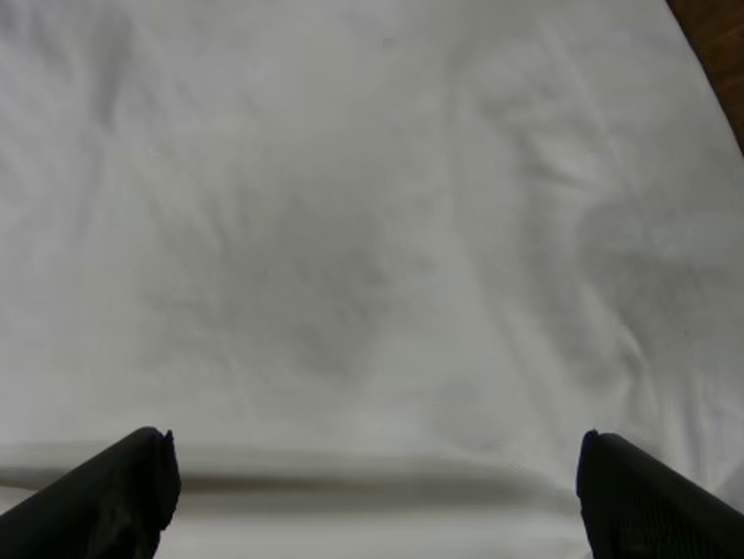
1. Give the depth of the white fabric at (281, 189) relative to the camera. (Unit: m)
0.170 m
2. Lining up with the white fabric — what's the left/right and up/down move for the gripper, in m?
Left: 0.028 m, up: 0.015 m
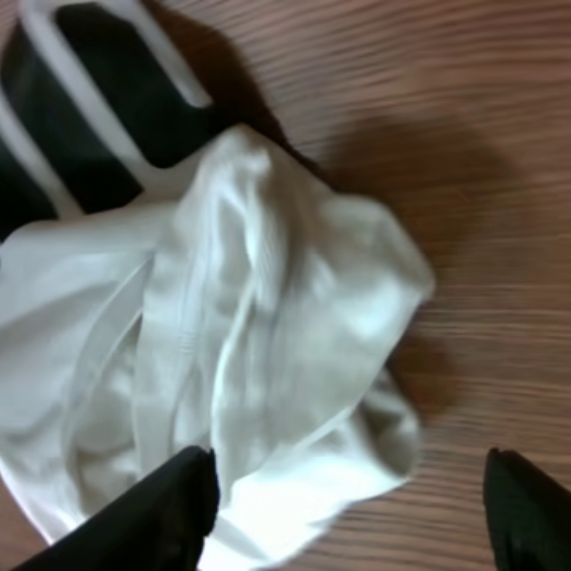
3. Give the depth of the white fabric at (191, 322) relative to the camera. (Unit: m)
0.164 m
